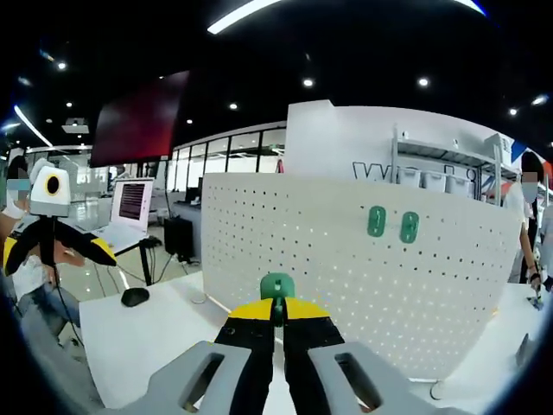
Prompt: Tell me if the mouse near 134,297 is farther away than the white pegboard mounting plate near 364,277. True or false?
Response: True

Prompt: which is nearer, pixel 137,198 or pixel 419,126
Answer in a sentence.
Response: Looking at pixel 137,198 and pixel 419,126, the camera sits closer to pixel 137,198.

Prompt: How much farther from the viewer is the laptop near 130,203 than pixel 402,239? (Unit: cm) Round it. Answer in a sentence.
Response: The range offset of the laptop near 130,203 beyond pixel 402,239 is 40 cm.

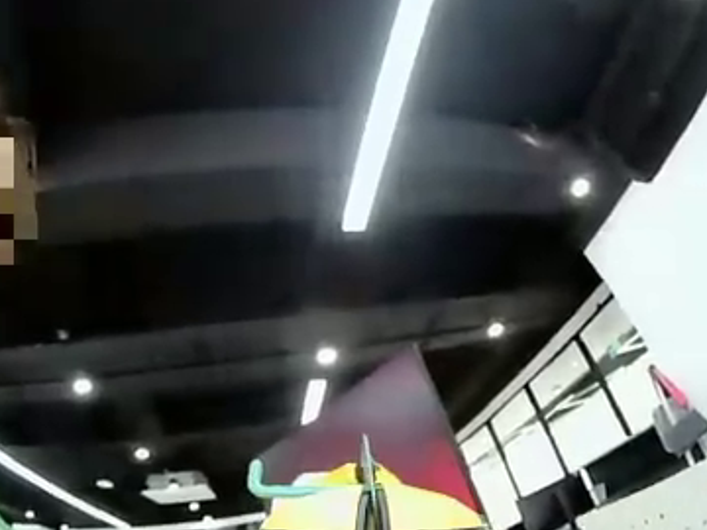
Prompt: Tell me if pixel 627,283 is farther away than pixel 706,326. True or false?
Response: True

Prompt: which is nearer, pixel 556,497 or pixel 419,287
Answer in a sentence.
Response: Looking at pixel 556,497 and pixel 419,287, the camera sits closer to pixel 556,497.

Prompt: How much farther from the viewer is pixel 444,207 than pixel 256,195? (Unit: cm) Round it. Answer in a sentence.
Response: The range offset of pixel 444,207 beyond pixel 256,195 is 38 cm.

